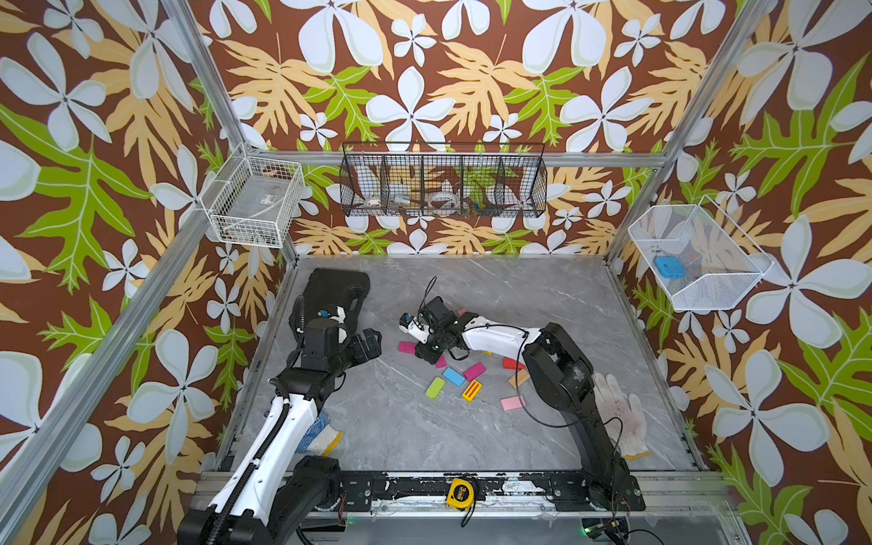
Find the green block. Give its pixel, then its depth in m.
(432, 392), 0.902 m
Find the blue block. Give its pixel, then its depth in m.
(456, 378), 0.922 m
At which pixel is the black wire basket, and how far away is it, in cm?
(400, 180), 101.6 cm
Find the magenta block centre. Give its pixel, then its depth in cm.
(475, 371), 94.9 cm
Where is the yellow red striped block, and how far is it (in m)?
(473, 390), 0.900 m
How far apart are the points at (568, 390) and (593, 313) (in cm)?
60.1
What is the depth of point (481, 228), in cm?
117.4
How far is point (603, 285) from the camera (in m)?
1.15
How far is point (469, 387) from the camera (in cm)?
90.6
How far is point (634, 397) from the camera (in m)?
0.89
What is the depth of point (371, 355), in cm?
74.3
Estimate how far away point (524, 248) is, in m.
1.24
